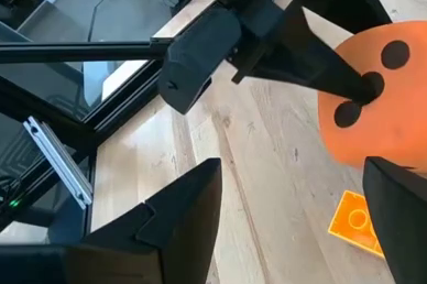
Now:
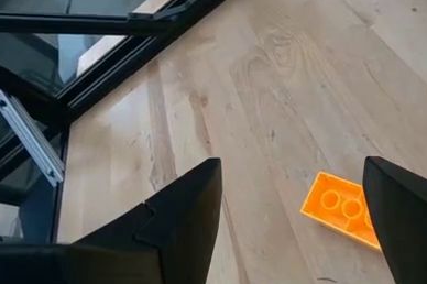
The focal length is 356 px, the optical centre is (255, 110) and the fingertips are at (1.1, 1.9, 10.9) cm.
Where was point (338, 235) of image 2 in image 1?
[367, 255]
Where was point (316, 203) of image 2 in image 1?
[343, 222]
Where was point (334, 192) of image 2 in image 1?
[361, 211]
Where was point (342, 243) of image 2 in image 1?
[372, 264]
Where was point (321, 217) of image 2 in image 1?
[349, 237]
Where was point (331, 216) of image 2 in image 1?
[359, 235]
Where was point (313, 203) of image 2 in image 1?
[340, 222]
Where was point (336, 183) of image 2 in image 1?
[362, 202]
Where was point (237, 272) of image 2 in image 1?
out of view
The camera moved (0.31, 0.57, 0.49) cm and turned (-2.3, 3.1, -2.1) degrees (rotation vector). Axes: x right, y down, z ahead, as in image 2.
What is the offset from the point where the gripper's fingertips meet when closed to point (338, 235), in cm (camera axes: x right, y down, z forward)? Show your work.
In image 1: (367, 255)
Lens distortion: small
Without the rotation = (367, 255) rotated by (2.3, -3.1, 2.1) degrees = (340, 240)
Shift in y = 240 - 235 = 5 px, too small to triangulate
Depth ≈ 24.2 cm
Right of the camera = (x - centre x) × depth / focal length = (338 - 255) × 24.2 / 356 = 5.6 cm
Down from the camera = (y - centre y) × depth / focal length = (235 - 110) × 24.2 / 356 = 8.5 cm
Offset = (right, down, depth) - fingertips = (5.6, 8.5, 24.2) - (1.1, 1.9, 10.9) = (4.5, 6.6, 13.3) cm
If I closed now, would that point be between the fingertips? no
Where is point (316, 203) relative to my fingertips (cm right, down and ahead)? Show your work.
In image 1: (343, 222)
Lens distortion: small
Without the rotation = (343, 222) rotated by (2.3, -3.1, 2.1) degrees = (318, 208)
Shift in y = 208 - 203 = 5 px, too small to triangulate
Depth ≈ 24.4 cm
Right of the camera = (x - centre x) × depth / focal length = (316 - 255) × 24.4 / 356 = 4.2 cm
Down from the camera = (y - centre y) × depth / focal length = (203 - 110) × 24.4 / 356 = 6.4 cm
Offset = (right, down, depth) - fingertips = (4.2, 6.4, 24.4) - (1.1, 1.9, 10.9) = (3.1, 4.5, 13.5) cm
If I closed now, would that point be between the fingertips? no
